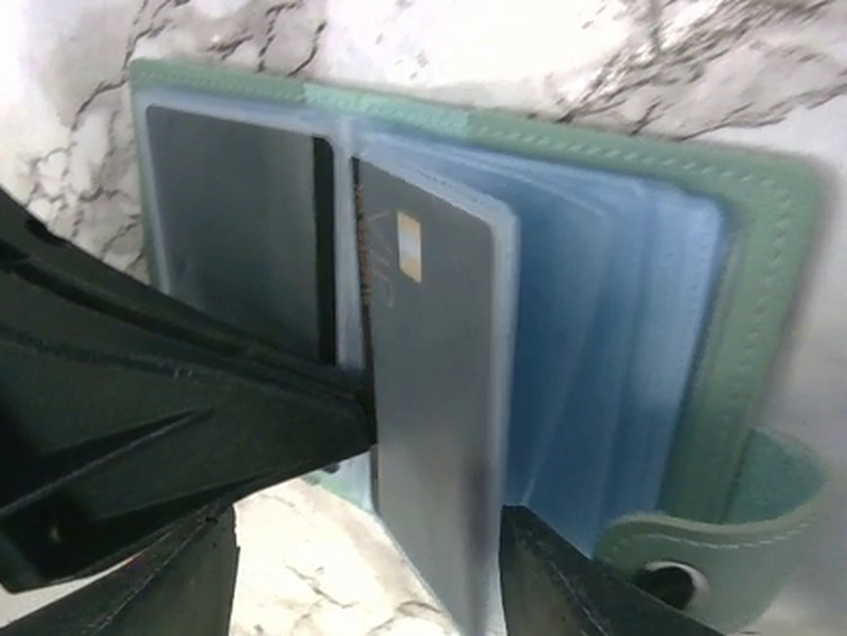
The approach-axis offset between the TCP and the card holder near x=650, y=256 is 0.7 in.
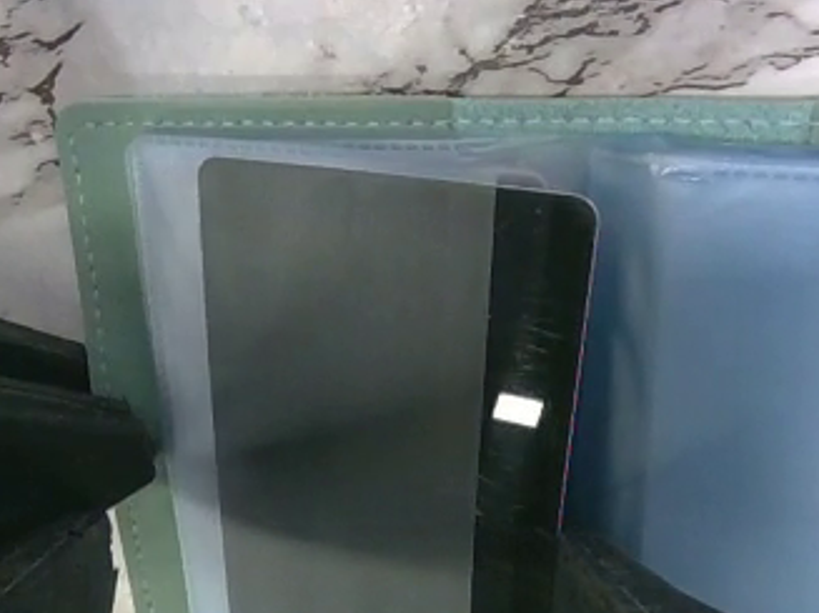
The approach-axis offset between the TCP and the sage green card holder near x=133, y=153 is 1.5 in.
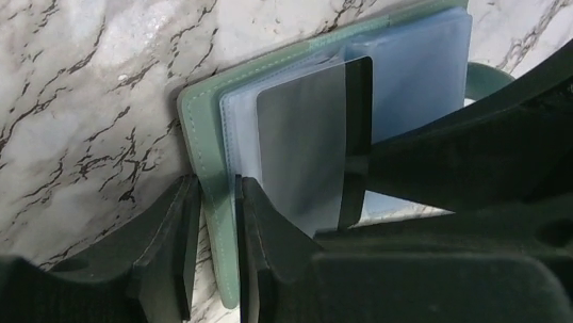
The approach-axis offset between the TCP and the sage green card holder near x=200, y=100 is 0.6 in.
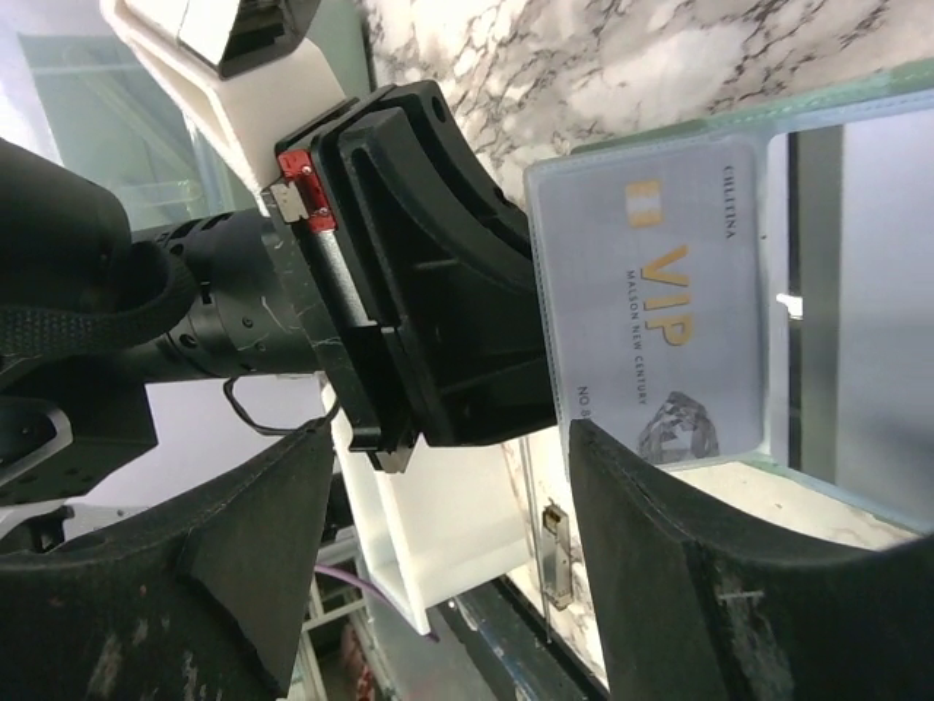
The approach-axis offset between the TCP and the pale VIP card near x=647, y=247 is 1.2 in.
